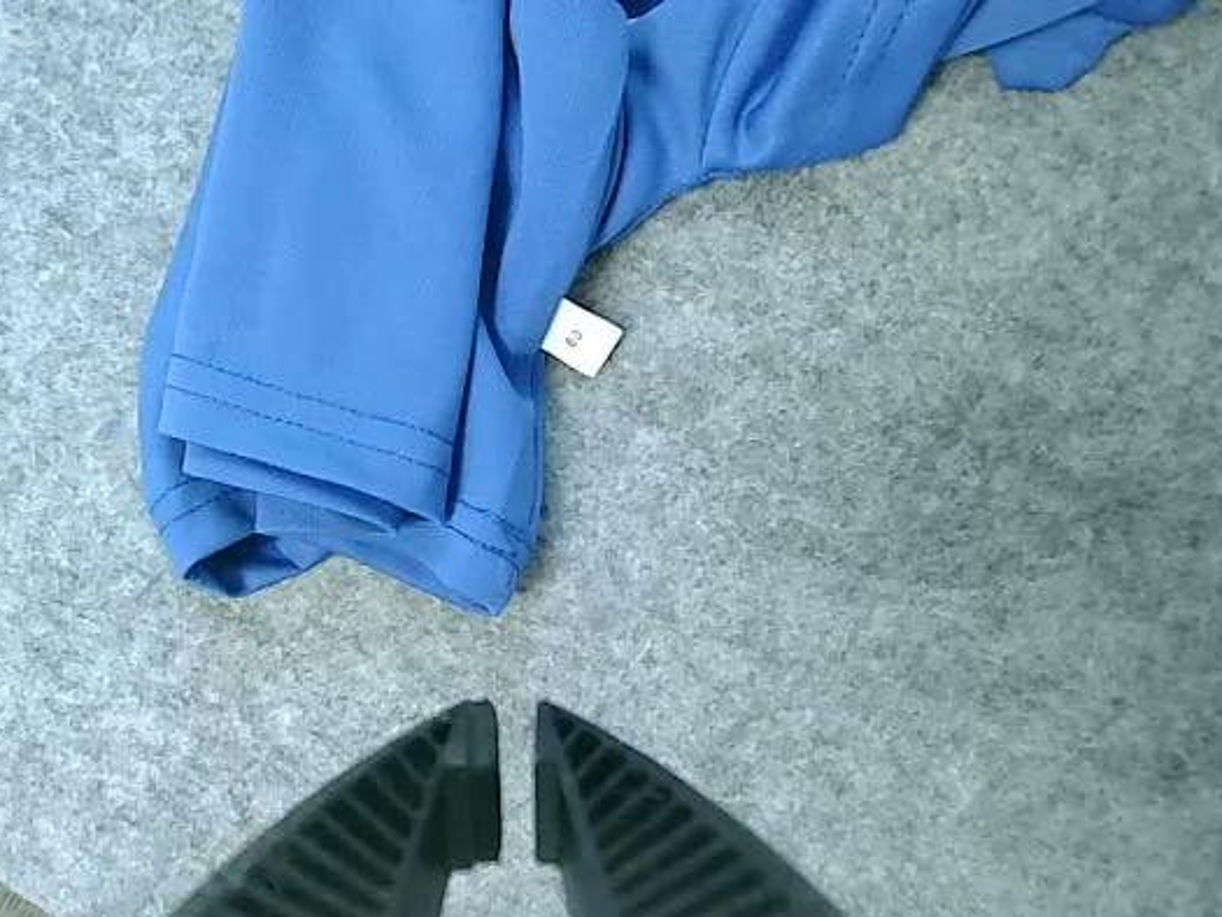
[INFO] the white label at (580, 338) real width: 1.3 centimetres.
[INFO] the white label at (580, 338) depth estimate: 20.4 centimetres.
